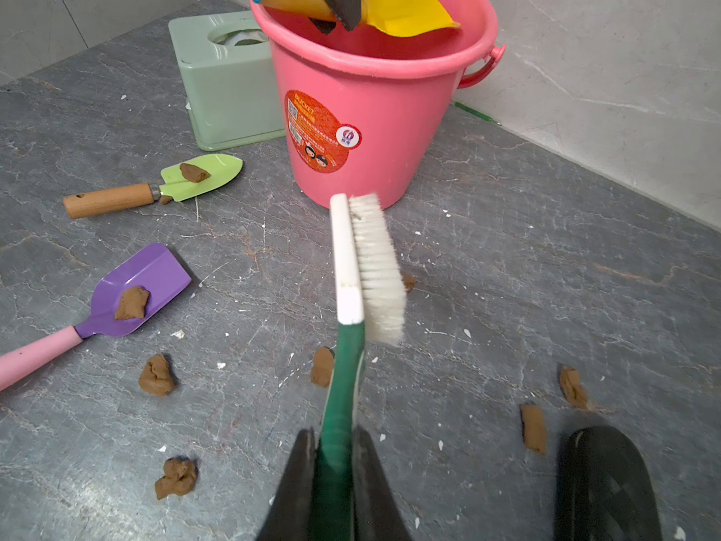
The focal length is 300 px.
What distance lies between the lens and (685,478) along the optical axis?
29.1 cm

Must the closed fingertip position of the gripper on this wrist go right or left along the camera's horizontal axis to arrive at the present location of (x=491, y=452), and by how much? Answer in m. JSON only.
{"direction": "right", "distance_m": 0.120}

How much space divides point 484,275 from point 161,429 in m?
0.353

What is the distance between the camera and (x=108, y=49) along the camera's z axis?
0.477 meters

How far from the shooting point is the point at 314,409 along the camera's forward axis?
0.874 feet

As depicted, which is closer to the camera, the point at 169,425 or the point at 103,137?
the point at 169,425

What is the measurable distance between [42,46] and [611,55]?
86.0 cm

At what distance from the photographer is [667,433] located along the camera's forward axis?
30.8cm

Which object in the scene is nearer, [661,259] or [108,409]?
[108,409]

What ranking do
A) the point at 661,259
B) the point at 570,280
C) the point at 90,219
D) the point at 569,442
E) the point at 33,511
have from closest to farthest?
the point at 33,511 < the point at 569,442 < the point at 90,219 < the point at 570,280 < the point at 661,259

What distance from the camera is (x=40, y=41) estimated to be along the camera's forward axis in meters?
0.460

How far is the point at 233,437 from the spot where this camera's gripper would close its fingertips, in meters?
0.198

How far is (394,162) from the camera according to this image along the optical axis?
0.981ft

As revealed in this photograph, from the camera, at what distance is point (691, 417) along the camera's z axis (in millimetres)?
320

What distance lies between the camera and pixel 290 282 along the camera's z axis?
0.322m

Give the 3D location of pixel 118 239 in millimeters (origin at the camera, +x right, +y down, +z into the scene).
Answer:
(-269, -33, 316)

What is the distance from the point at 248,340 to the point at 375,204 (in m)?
0.204

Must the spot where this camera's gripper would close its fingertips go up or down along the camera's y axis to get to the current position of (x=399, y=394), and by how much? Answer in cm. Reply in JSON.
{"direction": "down", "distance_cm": 5.6}

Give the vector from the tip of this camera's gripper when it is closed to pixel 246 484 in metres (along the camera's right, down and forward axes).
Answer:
(-0.084, 0.106, 0.137)

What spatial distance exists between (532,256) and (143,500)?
44.8cm

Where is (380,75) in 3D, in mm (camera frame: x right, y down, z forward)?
(13, -124, 208)

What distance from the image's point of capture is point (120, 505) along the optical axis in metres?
0.213

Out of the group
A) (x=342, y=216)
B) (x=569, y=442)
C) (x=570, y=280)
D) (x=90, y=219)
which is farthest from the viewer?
(x=570, y=280)

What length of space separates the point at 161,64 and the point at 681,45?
0.709m

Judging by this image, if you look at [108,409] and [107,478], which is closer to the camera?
[107,478]

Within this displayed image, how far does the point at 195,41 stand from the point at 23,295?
0.311 m

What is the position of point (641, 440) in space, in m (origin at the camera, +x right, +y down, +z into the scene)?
(0.259, 0.147, 0.301)
